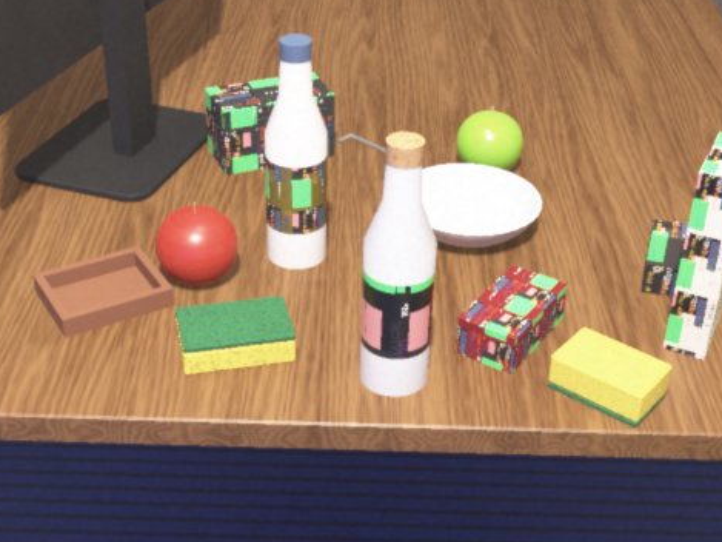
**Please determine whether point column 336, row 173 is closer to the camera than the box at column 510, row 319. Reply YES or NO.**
NO.

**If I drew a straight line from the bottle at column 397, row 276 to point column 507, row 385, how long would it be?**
16.2 cm.

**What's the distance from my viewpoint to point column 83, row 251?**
119.1 cm.

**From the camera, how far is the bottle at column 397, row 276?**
94.2 cm.

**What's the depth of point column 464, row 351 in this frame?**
105.8 cm.

